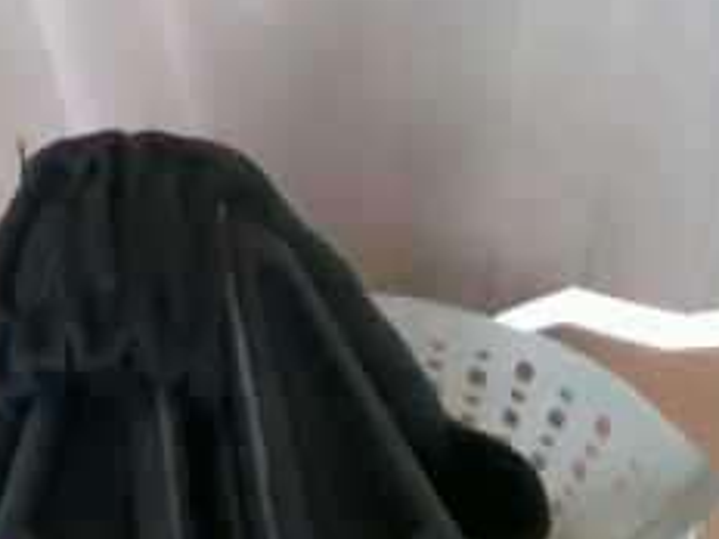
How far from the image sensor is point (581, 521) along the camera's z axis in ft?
3.005

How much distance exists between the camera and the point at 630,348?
4.052 ft

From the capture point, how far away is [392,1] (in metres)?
0.834

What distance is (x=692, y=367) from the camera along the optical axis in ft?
4.003

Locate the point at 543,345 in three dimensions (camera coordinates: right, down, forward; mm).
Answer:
(135, 59, 836)

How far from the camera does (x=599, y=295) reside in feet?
3.973

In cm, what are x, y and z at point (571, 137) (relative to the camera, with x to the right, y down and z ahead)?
(18.2, -11.7, 98.2)

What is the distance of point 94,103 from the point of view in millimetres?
872

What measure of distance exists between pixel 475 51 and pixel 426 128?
3.78 inches

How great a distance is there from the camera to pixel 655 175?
103.0 cm

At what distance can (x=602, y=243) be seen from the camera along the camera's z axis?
1.121 meters

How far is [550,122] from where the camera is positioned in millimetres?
964

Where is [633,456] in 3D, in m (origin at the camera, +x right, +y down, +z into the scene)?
(0.195, 0.139, 0.816)

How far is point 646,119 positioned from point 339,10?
30.3 cm

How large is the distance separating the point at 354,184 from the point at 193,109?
0.178 m
